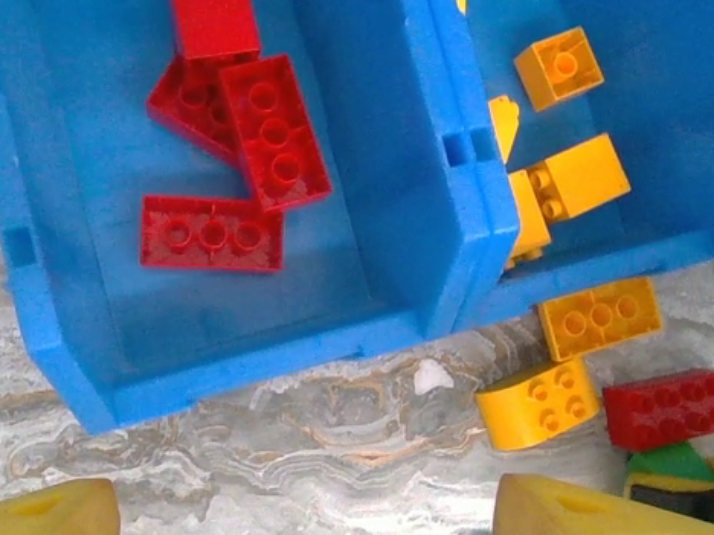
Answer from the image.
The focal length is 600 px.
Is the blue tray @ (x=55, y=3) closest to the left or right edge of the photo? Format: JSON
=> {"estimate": "left"}
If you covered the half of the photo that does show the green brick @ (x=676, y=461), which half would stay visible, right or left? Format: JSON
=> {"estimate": "left"}
